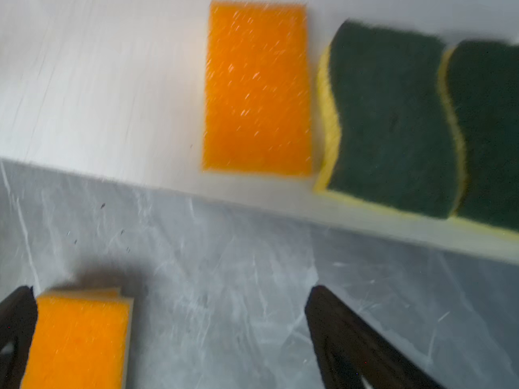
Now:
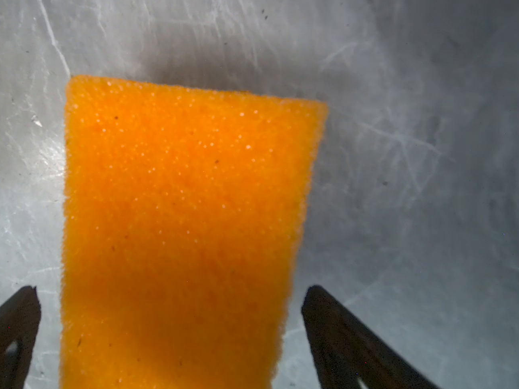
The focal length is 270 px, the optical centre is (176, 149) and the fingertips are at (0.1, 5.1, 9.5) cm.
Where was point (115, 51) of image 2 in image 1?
[61, 267]
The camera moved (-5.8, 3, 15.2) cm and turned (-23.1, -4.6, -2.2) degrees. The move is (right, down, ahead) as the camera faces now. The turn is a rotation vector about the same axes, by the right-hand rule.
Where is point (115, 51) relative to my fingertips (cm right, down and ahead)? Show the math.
Same point in image 1: (61, 267)
Lens distortion: small, but non-square pixels can throw off triangulation
Depth ≈ 11.4 cm
Right of the camera ≈ -2.5 cm
Down from the camera ≈ -3.9 cm
From the fingertips = (right, down, depth) - fingertips = (-2.5, -3.9, 11.4) - (0.1, 5.1, 9.5) = (-2.6, -9.0, 1.9) cm
Between the fingers? no
